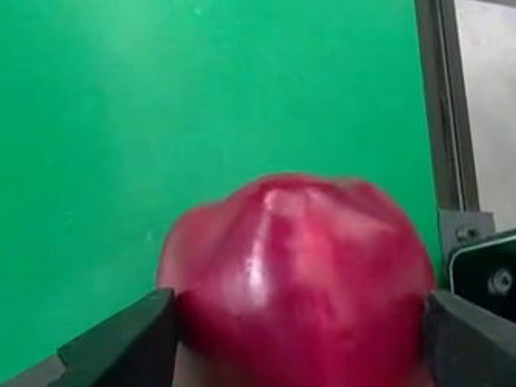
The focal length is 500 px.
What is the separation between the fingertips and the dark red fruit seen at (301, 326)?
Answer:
1.8 centimeters
